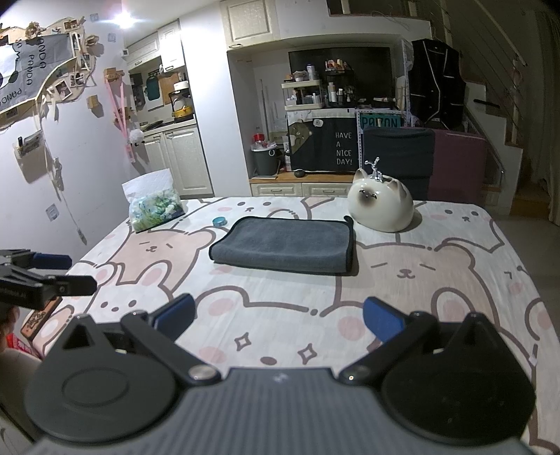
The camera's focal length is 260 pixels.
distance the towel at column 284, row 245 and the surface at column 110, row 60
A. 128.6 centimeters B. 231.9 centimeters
A.
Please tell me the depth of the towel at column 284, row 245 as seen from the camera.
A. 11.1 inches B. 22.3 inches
B.
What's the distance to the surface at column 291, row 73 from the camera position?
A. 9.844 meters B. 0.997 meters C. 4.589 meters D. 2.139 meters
D.
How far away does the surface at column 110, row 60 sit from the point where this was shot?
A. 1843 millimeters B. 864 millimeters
B.
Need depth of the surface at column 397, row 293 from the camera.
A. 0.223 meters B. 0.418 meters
B.
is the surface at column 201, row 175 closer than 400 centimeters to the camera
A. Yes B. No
A.
